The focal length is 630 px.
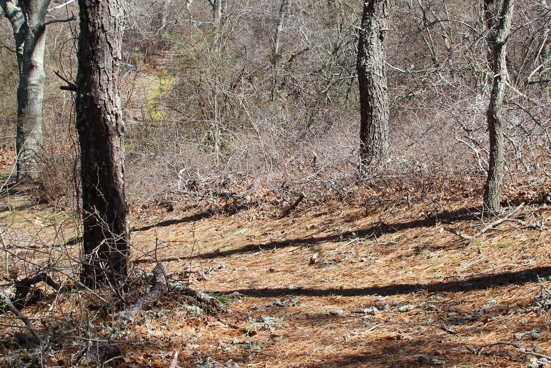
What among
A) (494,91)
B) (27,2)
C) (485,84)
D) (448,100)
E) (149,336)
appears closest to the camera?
(149,336)

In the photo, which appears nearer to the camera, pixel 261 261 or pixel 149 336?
pixel 149 336

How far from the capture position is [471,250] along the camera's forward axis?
567 cm

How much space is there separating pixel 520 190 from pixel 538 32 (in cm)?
514

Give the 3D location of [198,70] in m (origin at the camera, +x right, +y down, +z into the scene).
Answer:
(-1.42, -2.09, 11.64)

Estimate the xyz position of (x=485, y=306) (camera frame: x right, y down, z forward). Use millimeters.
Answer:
(1473, 857, 4385)

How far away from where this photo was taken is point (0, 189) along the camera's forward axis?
3839 millimetres

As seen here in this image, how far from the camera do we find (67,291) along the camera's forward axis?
15.3 ft

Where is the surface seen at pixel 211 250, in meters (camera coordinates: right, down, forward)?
(-0.78, 0.81, 7.73)

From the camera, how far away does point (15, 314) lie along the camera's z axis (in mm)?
3276

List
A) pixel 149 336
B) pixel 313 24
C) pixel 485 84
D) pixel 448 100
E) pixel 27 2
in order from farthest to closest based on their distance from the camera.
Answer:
pixel 313 24
pixel 27 2
pixel 448 100
pixel 485 84
pixel 149 336

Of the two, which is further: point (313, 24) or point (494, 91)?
point (313, 24)

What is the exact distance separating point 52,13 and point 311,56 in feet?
33.8

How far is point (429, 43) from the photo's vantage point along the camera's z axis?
11.7m

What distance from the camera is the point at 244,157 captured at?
10.4 m

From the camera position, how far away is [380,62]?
852 cm

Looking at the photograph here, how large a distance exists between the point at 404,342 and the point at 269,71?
10.5 m

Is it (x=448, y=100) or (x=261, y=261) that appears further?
(x=448, y=100)

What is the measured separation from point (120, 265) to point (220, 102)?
7.49 meters

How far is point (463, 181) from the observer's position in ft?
24.5

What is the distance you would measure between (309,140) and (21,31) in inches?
279

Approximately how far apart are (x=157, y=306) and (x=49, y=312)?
0.90 m

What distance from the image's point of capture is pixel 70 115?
18.3 ft
